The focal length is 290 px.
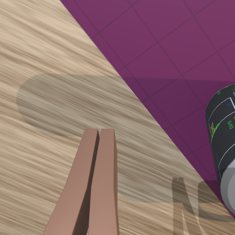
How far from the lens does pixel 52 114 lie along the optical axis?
13.01 inches

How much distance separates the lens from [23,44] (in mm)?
301

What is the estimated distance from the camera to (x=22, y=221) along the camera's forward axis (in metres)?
0.413

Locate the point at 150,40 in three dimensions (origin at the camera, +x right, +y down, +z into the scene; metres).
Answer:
(0.032, -0.073, 0.275)

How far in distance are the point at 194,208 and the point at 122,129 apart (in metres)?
0.137

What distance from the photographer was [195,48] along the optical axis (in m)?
0.270

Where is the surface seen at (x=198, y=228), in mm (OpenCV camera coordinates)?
(103, 142, 367)

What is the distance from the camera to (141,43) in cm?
27.8

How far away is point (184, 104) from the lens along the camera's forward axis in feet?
0.972

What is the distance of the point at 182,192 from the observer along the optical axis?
347 mm

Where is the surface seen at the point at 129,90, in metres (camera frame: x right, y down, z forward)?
(0.013, -0.027, 0.302)

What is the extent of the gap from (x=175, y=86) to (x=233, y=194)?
132mm

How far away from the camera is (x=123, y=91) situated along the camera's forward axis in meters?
0.304

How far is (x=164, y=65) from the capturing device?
28.3 centimetres
